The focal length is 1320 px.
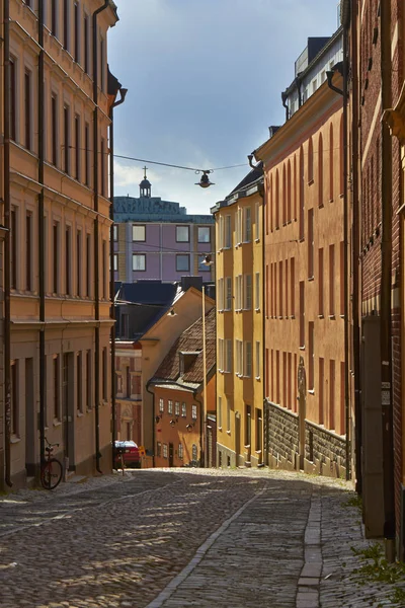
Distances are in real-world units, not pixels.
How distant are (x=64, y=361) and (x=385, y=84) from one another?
19817 mm

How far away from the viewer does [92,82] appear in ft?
123

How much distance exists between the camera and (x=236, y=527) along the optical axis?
17.7 meters

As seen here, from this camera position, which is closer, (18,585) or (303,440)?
(18,585)

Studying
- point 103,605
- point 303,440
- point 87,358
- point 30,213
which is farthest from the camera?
point 303,440

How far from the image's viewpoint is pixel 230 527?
1764cm

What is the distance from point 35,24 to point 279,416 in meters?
22.7

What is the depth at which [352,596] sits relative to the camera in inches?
440

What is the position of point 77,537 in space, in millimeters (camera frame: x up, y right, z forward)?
(-2827, -1515, 15992)

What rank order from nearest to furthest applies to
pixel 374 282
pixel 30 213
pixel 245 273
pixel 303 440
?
pixel 374 282 < pixel 30 213 < pixel 303 440 < pixel 245 273

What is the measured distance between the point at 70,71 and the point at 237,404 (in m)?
26.4

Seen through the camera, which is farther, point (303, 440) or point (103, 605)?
point (303, 440)

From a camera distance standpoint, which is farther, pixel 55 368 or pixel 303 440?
pixel 303 440

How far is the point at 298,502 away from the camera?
2330 cm

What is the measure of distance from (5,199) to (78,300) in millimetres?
9499

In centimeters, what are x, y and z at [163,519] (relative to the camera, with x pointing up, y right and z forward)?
(-312, -56, 1912)

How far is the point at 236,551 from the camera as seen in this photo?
14.6 m

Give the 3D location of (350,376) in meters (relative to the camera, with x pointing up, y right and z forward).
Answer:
(-1.83, 3.75, 33.38)

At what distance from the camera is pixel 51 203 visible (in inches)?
1227

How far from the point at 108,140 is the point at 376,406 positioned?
28160 mm

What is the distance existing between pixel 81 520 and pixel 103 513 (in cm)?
161

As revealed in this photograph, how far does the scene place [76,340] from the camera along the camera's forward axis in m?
34.3

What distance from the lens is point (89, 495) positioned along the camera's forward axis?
1002 inches
